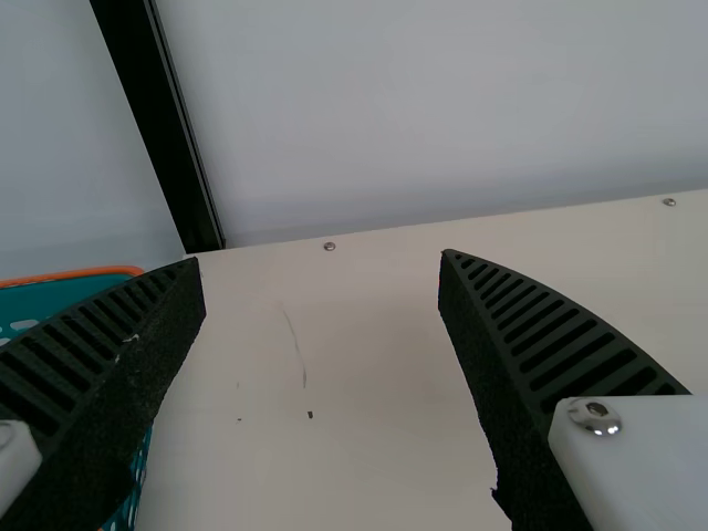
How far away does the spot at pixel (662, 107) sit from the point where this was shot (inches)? 20.5 inches
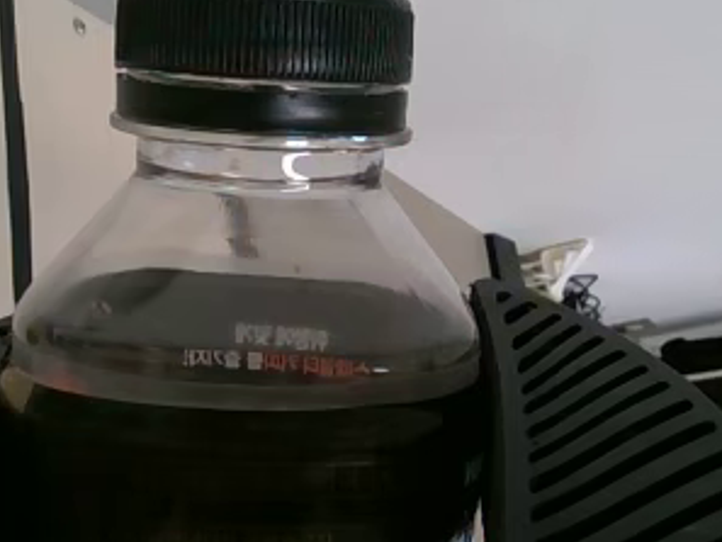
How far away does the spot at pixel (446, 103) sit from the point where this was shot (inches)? 43.2 inches
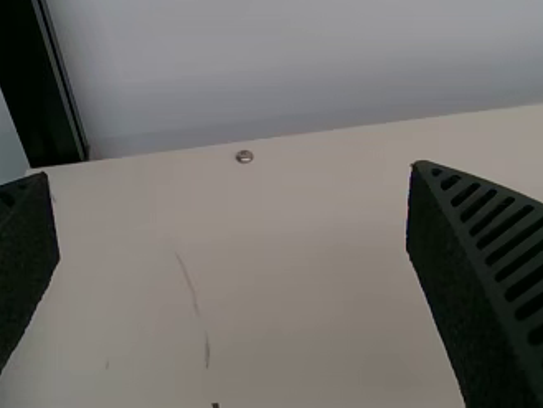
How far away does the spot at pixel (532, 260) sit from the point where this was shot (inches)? 3.8 inches
